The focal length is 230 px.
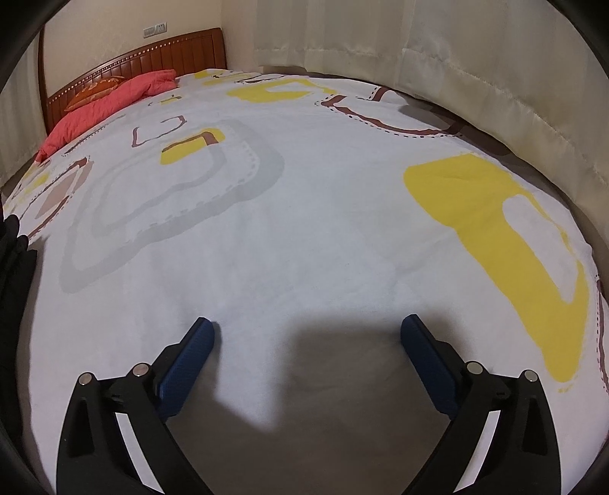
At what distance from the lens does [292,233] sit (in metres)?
0.142

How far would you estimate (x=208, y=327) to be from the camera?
9.5 centimetres

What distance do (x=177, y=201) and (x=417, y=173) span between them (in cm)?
21.1

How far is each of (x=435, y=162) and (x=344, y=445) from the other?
0.250m

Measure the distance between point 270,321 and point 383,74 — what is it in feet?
1.698

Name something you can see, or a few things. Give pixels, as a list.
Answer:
- wooden headboard [152,53]
- pink quilt [107,105]

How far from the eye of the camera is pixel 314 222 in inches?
5.81

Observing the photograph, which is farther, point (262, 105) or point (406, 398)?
point (262, 105)

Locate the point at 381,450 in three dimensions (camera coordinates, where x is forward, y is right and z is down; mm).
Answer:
(68, 30, 80)

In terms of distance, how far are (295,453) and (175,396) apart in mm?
51

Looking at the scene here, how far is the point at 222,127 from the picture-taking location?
0.887ft

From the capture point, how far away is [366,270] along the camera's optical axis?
125 millimetres

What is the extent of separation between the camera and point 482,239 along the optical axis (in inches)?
5.48

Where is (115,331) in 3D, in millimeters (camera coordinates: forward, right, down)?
(94, -111, 43)

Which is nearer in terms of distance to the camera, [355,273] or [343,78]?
[355,273]

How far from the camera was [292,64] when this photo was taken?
0.579 metres

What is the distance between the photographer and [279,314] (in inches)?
4.28

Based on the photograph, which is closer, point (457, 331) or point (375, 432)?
point (375, 432)
